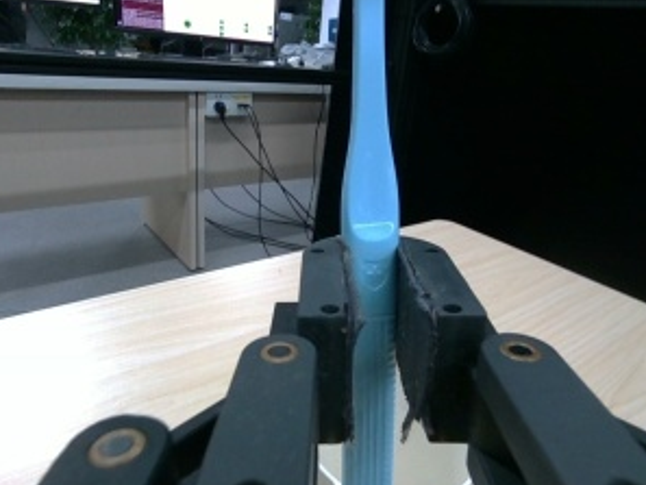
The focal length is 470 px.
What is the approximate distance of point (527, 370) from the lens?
0.214ft

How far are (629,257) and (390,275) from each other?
1.067m

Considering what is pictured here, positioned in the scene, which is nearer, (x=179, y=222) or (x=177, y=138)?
(x=177, y=138)

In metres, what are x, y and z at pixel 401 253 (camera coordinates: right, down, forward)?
(0.016, 0.002, 0.096)

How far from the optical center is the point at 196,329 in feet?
1.323

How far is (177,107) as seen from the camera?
1.517 m

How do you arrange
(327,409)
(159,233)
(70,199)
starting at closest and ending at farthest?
(327,409)
(70,199)
(159,233)

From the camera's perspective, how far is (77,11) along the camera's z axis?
2.044m

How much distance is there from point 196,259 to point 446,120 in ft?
3.429

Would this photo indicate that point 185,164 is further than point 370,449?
Yes

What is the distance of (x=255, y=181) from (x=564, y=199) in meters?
1.108

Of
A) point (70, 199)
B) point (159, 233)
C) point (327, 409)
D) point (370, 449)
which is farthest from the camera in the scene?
point (159, 233)

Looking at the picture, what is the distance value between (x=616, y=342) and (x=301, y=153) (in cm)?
153.4

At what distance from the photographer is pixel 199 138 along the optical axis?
158.5cm

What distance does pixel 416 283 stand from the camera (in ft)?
0.279

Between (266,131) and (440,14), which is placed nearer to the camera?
(440,14)

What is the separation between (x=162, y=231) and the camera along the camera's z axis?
2.000 m

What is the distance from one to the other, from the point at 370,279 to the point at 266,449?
0.049m

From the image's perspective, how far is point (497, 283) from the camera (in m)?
0.533

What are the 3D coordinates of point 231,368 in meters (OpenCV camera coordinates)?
(-0.069, 0.096, 0.360)

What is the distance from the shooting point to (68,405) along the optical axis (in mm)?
311

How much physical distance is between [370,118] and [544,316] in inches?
17.88

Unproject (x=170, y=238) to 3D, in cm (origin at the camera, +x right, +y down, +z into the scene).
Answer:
(-61.9, -1.8, 193.5)
